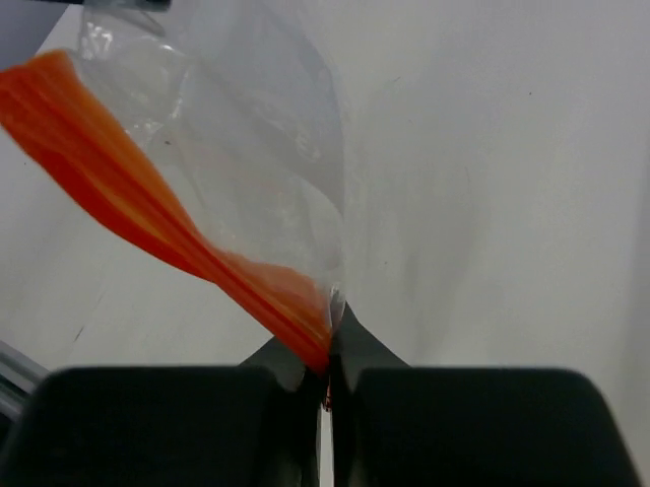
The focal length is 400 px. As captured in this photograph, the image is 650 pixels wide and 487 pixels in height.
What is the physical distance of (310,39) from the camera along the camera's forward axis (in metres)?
0.430

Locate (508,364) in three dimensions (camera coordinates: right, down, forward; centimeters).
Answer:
(13.5, 8.8, 29.7)

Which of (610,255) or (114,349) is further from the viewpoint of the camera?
(114,349)

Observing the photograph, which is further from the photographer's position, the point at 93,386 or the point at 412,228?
the point at 412,228

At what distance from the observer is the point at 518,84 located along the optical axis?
0.365m

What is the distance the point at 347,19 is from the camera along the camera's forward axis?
1.404 feet

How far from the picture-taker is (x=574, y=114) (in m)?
0.345

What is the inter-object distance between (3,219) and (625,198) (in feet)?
2.024

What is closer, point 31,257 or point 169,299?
point 169,299

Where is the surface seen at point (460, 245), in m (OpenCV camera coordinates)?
(0.110, -0.002, 0.331)

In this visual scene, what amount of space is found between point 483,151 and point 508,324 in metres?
0.152

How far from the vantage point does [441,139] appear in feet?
1.193

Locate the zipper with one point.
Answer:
(153, 213)

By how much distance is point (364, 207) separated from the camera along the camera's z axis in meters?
0.359

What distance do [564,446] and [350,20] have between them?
47.5 centimetres

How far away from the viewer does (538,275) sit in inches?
12.28

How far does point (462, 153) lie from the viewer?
1.166ft

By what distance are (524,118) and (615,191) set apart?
9.7cm
